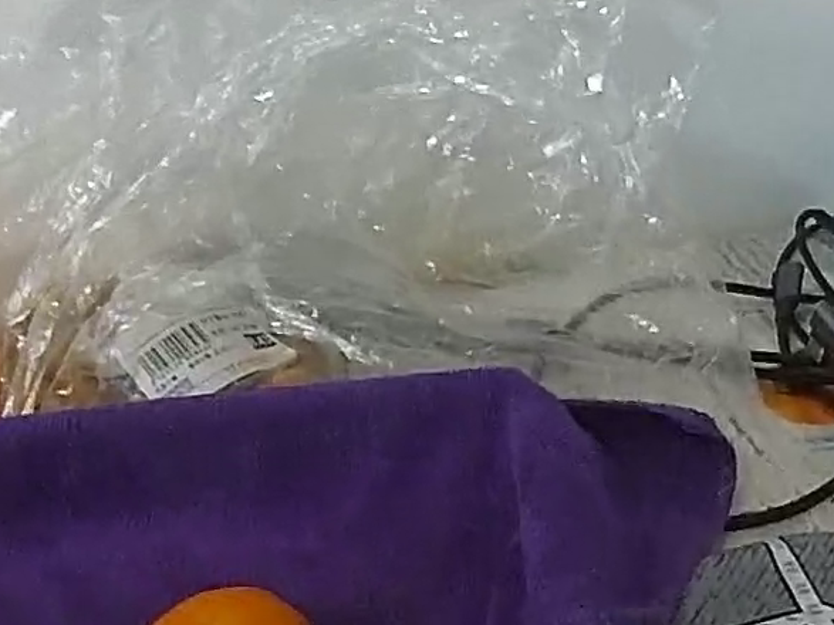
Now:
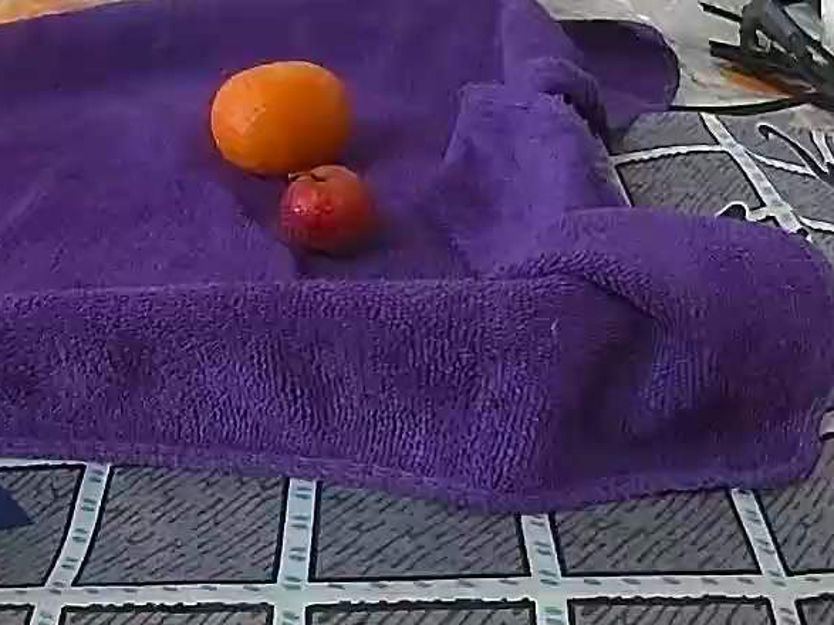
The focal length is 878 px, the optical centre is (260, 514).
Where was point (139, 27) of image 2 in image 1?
[45, 448]
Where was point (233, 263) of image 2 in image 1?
out of view
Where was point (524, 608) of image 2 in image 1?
out of view
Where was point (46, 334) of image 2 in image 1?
out of view
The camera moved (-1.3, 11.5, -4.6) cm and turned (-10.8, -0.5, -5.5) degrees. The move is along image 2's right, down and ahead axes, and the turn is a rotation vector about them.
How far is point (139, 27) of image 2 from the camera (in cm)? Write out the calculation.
Same point in image 1: (45, 448)
Lens distortion: too large to triangulate
Depth ≈ 29.7 cm
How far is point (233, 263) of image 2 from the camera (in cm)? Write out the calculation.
Same point in image 1: out of view, so can't triangulate
Depth ≈ 20.9 cm
